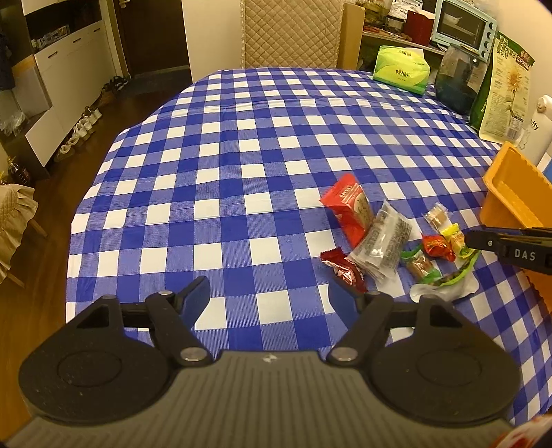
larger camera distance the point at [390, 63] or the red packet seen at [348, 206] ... The point at [390, 63]
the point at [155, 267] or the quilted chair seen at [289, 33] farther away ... The quilted chair seen at [289, 33]
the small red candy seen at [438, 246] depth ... 22.5 centimetres
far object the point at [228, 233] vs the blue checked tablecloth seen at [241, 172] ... The blue checked tablecloth seen at [241, 172]
